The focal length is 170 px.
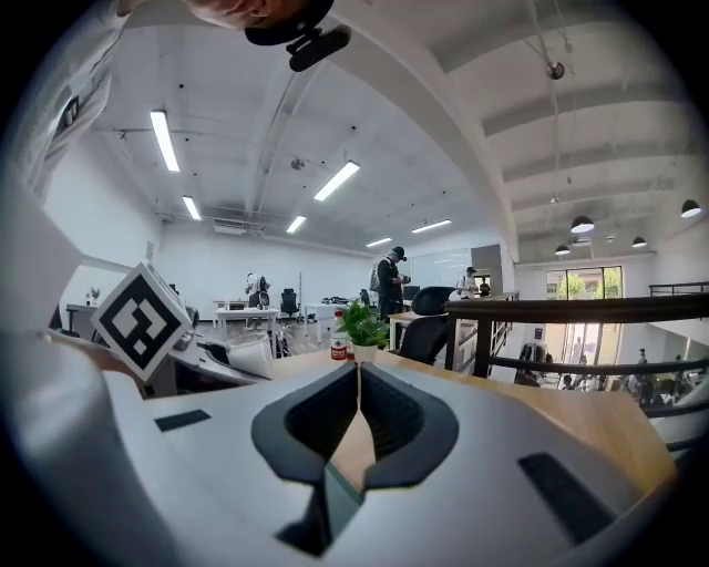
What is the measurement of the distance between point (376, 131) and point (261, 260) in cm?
523.9

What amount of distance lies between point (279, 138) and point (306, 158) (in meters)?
0.873

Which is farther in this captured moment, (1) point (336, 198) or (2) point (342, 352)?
(1) point (336, 198)

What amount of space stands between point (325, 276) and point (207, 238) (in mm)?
4589

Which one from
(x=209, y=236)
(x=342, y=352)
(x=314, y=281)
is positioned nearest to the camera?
(x=342, y=352)

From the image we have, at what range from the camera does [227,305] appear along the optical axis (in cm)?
217.9

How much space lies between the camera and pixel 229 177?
9.945 feet

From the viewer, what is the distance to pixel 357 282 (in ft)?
24.605

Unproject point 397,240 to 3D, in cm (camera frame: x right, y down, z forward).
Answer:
(180.9, -187.8, 727.3)

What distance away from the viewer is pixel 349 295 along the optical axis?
7.461 metres

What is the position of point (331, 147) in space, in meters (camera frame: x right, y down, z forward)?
(-0.500, -2.713, 2.822)

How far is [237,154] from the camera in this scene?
95.60 inches

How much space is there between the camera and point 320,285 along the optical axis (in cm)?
684.4

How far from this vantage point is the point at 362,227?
7042 mm

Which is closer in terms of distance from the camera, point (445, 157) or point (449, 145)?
point (449, 145)

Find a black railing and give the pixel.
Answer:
[575,310]

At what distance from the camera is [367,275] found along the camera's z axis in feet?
24.827

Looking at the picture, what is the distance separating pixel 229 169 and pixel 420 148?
414.1cm
